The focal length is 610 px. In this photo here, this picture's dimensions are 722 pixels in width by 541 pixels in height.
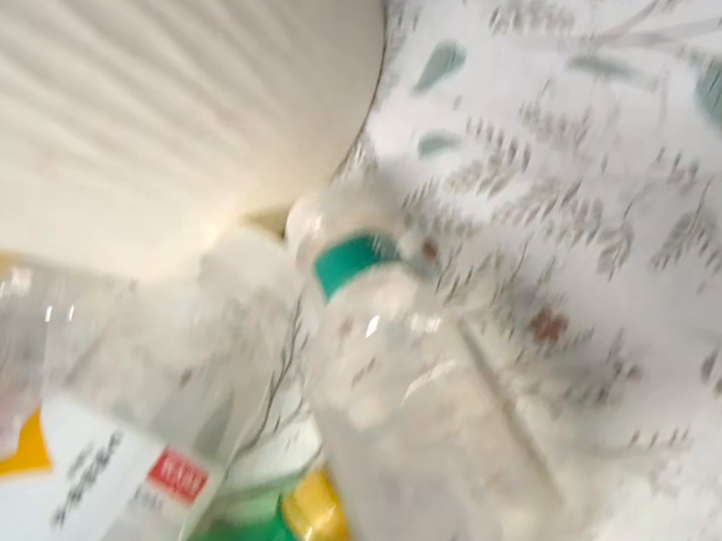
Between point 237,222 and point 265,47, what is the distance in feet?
0.25

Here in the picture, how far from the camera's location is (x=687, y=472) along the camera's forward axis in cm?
19.4

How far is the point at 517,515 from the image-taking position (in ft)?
0.54

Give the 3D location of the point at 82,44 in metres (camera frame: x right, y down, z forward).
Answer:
(-0.076, -0.062, 0.206)

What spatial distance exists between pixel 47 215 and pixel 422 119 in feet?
0.49

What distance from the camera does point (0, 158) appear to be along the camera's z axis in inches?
8.87

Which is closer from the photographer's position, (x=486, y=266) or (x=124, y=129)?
(x=124, y=129)

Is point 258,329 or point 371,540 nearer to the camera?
point 371,540

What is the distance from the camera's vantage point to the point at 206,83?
238mm

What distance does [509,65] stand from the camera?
10.94 inches

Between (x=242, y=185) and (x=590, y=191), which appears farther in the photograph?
(x=242, y=185)

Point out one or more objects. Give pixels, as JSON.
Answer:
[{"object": "teal band", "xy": [354, 263]}]

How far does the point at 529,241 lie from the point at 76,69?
161 mm

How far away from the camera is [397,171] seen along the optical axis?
0.29m

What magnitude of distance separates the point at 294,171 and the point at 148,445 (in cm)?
12.0

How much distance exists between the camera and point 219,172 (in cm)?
26.8

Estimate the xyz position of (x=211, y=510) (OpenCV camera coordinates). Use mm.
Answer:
(-60, 98, 292)

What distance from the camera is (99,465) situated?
226 millimetres
